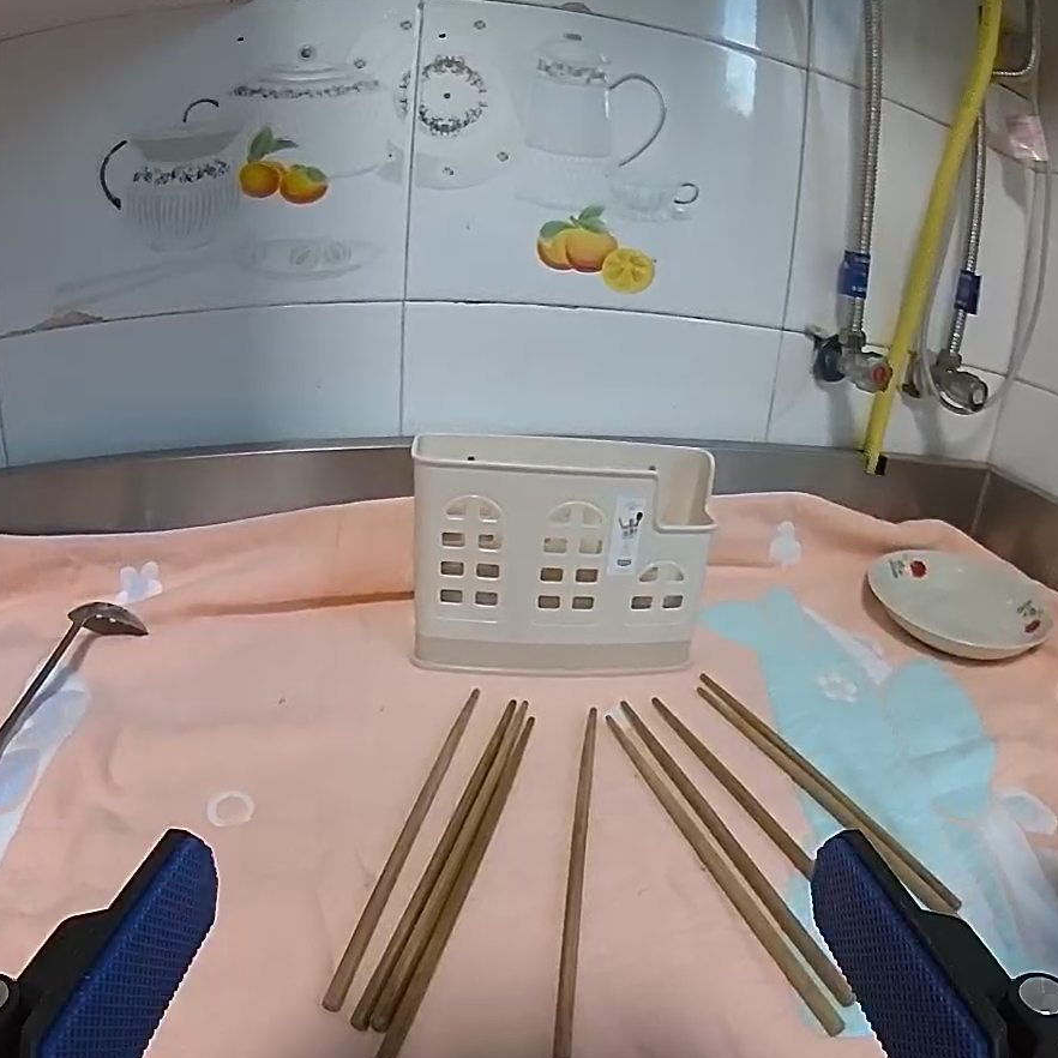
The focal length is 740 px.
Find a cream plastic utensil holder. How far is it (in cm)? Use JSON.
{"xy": [557, 554], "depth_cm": 45.3}
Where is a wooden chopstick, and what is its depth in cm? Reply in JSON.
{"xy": [437, 771], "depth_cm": 39.5}
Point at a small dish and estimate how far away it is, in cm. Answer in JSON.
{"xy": [971, 608], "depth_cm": 60.0}
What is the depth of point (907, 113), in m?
0.498
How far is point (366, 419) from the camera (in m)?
0.553
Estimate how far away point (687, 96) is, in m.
0.470
